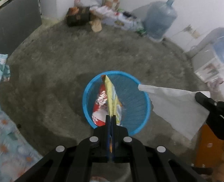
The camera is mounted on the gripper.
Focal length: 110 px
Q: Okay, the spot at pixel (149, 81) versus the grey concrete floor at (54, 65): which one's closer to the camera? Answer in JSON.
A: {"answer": "grey concrete floor at (54, 65)"}
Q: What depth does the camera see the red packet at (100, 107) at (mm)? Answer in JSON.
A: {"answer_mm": 352}
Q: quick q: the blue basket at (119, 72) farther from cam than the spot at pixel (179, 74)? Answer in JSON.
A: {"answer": false}
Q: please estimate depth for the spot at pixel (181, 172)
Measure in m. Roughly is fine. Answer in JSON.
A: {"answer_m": 0.04}
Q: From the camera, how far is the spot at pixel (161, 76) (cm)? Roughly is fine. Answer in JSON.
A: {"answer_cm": 77}
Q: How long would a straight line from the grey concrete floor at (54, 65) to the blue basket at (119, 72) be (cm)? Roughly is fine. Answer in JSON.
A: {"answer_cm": 44}
